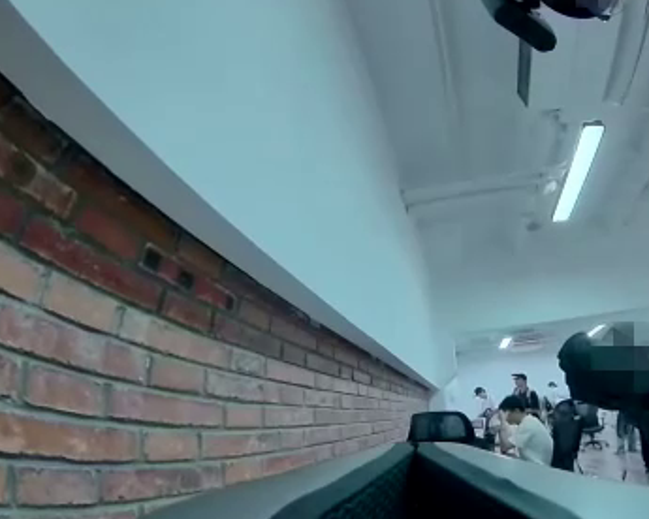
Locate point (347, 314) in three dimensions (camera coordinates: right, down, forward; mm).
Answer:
(63, 163, 830)

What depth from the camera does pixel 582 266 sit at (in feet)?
8.657

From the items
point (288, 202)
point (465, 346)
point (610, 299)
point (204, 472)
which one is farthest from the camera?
point (465, 346)

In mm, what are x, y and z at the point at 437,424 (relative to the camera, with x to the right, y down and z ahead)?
(512, 795, 1141)

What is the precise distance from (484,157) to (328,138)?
6.429 ft

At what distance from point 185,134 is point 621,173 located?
12.200 feet

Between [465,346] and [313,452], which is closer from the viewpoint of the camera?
[313,452]

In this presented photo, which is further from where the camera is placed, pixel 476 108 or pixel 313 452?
pixel 476 108

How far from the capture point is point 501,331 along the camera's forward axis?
114.90 inches

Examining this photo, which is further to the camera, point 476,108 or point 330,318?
point 476,108

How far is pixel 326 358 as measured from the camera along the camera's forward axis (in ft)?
3.095

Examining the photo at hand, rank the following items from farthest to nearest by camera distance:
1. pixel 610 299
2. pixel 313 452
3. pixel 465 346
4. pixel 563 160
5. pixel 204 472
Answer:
pixel 465 346 → pixel 610 299 → pixel 563 160 → pixel 313 452 → pixel 204 472

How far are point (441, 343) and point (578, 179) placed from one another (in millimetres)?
2198

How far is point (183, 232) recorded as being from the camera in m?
0.543

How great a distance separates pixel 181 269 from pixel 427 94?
1944 millimetres

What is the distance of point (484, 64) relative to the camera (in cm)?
158.2

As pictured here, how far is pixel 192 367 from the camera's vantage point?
49.6 cm

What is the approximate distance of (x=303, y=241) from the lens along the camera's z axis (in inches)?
26.83

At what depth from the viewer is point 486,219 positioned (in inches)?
107.66

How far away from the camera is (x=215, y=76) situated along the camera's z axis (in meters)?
0.470

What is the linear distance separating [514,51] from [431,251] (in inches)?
90.01

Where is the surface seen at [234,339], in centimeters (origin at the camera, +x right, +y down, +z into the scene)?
(-19.8, 16.5, 60.6)

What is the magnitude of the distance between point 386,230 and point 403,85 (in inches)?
41.93
